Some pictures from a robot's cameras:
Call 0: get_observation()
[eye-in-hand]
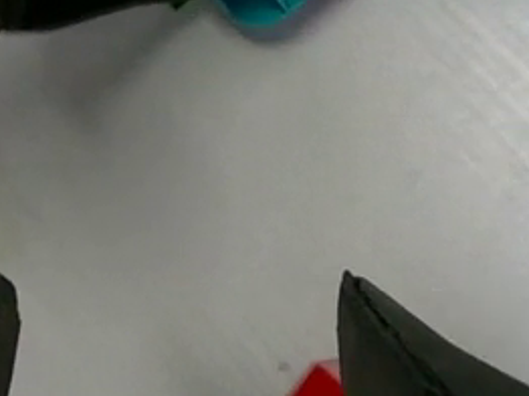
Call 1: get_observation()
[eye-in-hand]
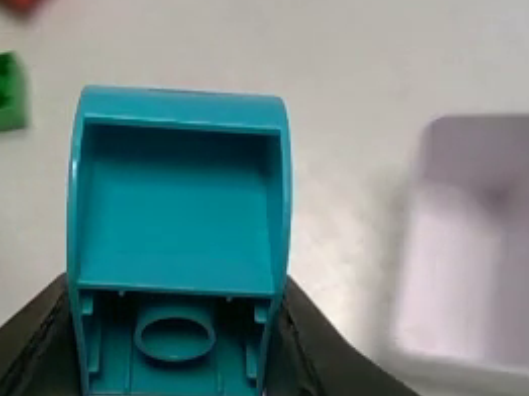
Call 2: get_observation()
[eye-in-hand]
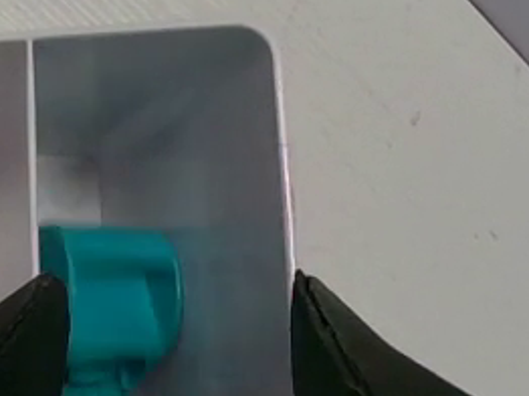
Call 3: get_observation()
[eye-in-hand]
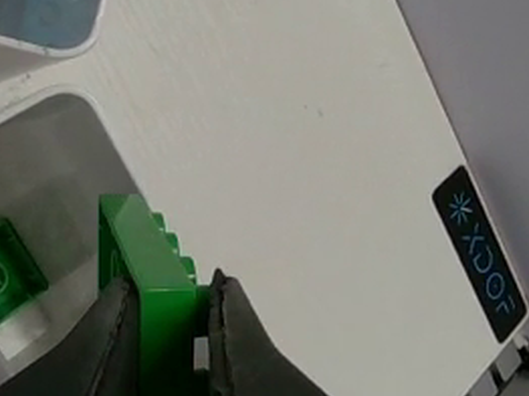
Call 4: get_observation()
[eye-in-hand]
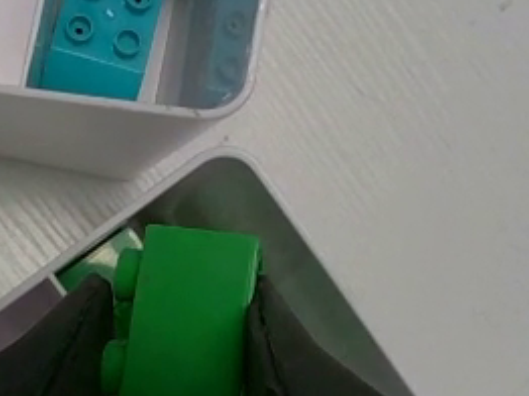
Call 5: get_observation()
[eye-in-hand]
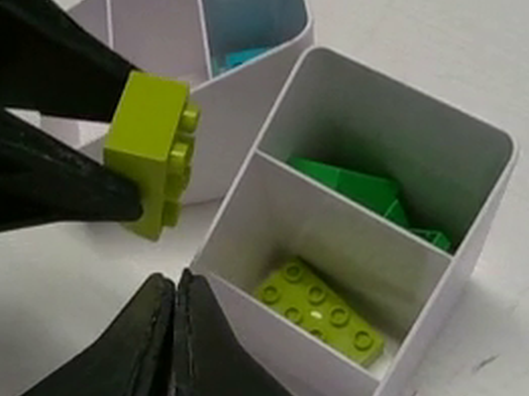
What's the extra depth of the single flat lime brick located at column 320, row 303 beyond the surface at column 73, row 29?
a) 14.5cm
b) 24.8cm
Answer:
a) 14.5cm
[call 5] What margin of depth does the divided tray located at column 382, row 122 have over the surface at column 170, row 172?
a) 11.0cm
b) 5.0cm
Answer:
a) 11.0cm
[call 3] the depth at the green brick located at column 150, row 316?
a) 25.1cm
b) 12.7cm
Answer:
b) 12.7cm
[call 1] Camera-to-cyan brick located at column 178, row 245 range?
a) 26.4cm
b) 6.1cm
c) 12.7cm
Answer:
c) 12.7cm
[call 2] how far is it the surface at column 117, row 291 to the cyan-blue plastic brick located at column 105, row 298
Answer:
0.4cm
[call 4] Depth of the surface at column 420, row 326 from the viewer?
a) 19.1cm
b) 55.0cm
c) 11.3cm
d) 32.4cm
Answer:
d) 32.4cm
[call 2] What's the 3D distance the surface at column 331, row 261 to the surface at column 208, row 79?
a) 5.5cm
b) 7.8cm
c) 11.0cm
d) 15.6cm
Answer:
d) 15.6cm
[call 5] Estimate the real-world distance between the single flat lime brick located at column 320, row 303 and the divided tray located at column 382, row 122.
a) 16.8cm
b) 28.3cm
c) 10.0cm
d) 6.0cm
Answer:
c) 10.0cm
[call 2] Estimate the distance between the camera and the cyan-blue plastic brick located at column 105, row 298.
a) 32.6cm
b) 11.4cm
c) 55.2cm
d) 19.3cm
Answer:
d) 19.3cm
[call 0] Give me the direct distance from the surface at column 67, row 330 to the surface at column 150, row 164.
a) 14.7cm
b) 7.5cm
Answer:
b) 7.5cm
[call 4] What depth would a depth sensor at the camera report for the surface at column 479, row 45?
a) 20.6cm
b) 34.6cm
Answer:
b) 34.6cm
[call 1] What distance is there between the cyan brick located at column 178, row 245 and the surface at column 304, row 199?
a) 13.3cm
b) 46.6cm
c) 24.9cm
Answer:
c) 24.9cm
